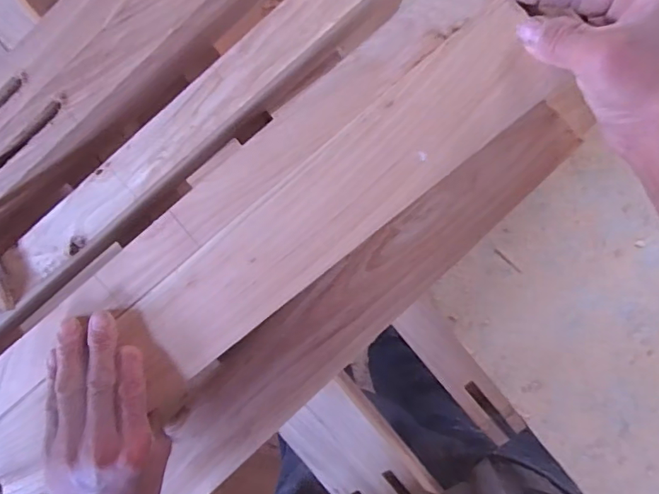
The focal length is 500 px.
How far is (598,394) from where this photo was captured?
4.580 feet

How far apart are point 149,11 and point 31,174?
156mm

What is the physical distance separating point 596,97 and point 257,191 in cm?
22.0

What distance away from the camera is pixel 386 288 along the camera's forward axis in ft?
1.384

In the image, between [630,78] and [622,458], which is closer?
[630,78]

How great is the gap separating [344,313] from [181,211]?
0.159 m

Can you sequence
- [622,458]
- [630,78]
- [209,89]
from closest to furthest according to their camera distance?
[630,78] → [209,89] → [622,458]

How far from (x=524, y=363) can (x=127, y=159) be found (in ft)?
4.376

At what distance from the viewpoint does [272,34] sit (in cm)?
34.9

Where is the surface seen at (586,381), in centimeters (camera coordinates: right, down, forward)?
(66.0, 35.4, 140.3)

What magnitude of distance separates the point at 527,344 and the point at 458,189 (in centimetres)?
114.4

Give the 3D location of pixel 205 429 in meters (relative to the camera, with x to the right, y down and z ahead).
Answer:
(-0.111, 0.161, 0.430)

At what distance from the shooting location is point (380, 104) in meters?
0.359

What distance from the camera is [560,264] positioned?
1347mm

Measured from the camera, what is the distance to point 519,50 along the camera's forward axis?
0.351 metres

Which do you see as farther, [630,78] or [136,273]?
[136,273]

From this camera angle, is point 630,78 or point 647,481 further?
point 647,481

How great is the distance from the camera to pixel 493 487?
49.8 centimetres

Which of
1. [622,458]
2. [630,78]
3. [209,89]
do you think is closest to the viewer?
[630,78]

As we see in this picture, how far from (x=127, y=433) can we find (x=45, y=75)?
270 millimetres

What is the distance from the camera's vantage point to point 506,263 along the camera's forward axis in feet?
4.382

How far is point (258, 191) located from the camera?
36.6cm

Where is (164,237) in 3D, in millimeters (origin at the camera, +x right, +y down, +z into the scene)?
(-128, -7, 370)
